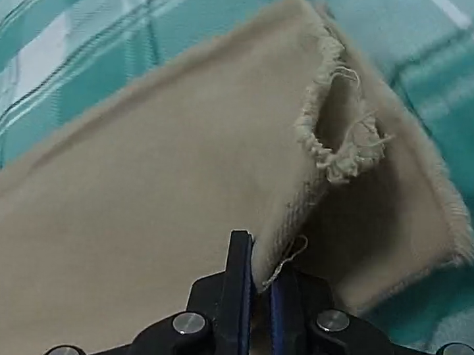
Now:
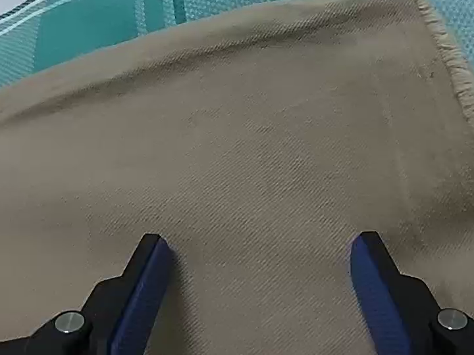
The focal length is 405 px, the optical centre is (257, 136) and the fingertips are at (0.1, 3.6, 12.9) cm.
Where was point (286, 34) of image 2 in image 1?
[206, 59]
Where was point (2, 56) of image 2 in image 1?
[36, 124]
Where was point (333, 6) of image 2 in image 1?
[239, 31]
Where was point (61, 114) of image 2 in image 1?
[69, 152]
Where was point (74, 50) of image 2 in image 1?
[82, 108]
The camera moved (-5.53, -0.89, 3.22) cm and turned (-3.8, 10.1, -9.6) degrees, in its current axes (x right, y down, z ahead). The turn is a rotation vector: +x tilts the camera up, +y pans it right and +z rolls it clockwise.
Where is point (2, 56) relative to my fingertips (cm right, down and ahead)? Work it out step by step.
Same point in image 1: (36, 124)
Lens distortion: too large to triangulate
Depth by eye ≈ 22.1 cm
Right of the camera ≈ -16.5 cm
Down from the camera ≈ -5.2 cm
From the fingertips = (right, down, depth) - fingertips = (-16.5, -5.2, 22.1) - (0.1, 3.6, 12.9) = (-16.6, -8.8, 9.2) cm
Would closing now pinch that exact spot? no
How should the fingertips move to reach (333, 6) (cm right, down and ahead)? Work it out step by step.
Same point in image 1: (239, 31)
Lens distortion: small
Without the rotation = (239, 31) rotated by (3.8, -10.1, 9.6) degrees = (186, -8)
Shift in x = 186 - 333 = -147 px
Pixels from centre = 186 - 257 = -71 px
Depth = (focal length × move right - pixels from centre × move ahead) / shift = (405 × (-5.53) - (-71) × 3.22) / (-147) = (-2239.65 - (-228.62)) / (-147) = -2011.03 / (-147) = 13.7 cm
Right of the camera ≈ 2.7 cm
Down from the camera ≈ -4.6 cm
From the fingertips = (right, down, depth) - fingertips = (2.7, -4.6, 13.7) - (0.1, 3.6, 12.9) = (2.6, -8.2, 0.8) cm
Would closing now pinch that exact spot? no
